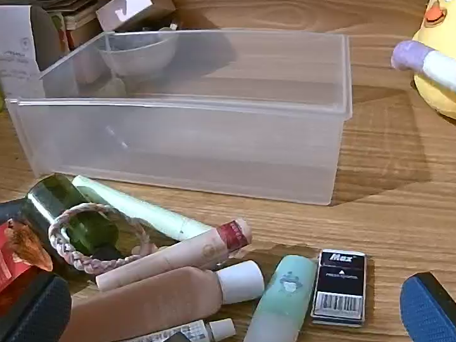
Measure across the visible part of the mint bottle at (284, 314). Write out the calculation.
True size: about 2.6 cm
Edge pixels: (257, 304), (304, 323)
Size in pixels = sqrt((304 - 257)^2 + (323 - 304)^2) = 51 px
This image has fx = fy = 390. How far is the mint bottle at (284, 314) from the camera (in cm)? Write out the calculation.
Distance from the camera = focal length * true size / size in pixels = 390 * 2.6 / 51 = 19.9 cm
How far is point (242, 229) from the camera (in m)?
0.20
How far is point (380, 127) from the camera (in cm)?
34.9
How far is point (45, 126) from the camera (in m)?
0.28
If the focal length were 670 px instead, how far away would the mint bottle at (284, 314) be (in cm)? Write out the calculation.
Distance from the camera = focal length * true size / size in pixels = 670 * 2.6 / 51 = 34.2 cm
